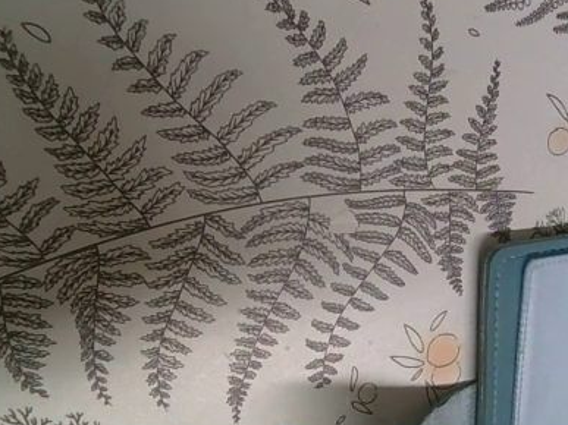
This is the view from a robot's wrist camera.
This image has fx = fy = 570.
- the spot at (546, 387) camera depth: 158 mm.
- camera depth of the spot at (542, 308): 152 mm.
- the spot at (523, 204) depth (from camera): 154 mm.
